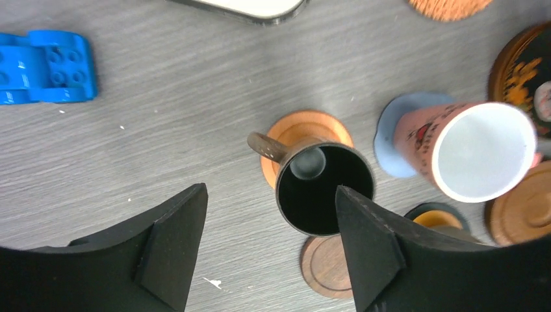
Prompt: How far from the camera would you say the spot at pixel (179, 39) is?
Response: 24.7 centimeters

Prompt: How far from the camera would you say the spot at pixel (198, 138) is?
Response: 26.8 centimeters

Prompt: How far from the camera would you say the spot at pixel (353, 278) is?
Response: 11.6 centimeters

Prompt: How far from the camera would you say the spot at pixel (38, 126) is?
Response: 26.1 centimeters

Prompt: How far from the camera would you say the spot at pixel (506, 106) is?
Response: 17.9 centimeters

